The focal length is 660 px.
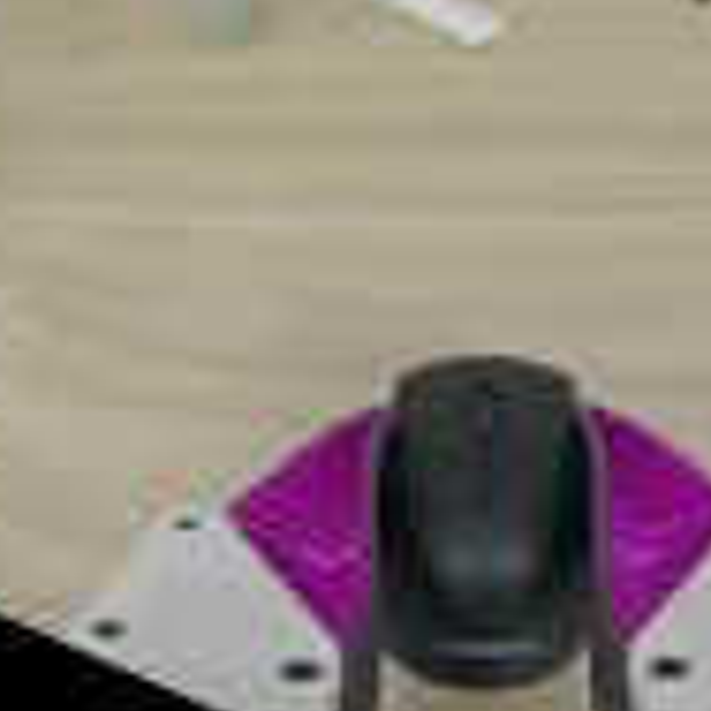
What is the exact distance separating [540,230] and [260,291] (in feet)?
0.475

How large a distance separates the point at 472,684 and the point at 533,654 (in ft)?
0.048

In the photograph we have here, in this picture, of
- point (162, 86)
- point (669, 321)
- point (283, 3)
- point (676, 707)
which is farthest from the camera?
point (283, 3)

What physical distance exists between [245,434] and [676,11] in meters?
0.441

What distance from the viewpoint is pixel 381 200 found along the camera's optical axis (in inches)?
13.88

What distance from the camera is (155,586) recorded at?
0.312ft

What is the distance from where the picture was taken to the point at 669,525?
3.99 inches

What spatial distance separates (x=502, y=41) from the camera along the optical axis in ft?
1.401

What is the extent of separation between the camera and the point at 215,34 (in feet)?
1.536

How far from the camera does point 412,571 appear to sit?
12.2cm

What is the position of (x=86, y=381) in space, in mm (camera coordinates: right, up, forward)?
(-135, -21, 315)

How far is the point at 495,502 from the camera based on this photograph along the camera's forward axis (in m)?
0.122

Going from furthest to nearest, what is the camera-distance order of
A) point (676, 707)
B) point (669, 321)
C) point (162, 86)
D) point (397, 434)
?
point (162, 86)
point (669, 321)
point (397, 434)
point (676, 707)

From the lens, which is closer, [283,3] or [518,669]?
[518,669]

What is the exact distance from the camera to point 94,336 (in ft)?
1.087

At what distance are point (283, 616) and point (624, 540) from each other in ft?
0.179

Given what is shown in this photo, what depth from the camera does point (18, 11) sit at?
634mm

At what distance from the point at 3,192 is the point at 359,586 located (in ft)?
1.425

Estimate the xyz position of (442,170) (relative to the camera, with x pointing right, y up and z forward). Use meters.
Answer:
(0.048, 0.103, 0.359)

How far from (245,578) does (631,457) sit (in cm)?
7.6

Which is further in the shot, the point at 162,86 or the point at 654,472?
the point at 162,86

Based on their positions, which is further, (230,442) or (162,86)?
(162,86)

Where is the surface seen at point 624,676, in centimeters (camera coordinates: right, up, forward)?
(3.1, -4.5, 7.4)
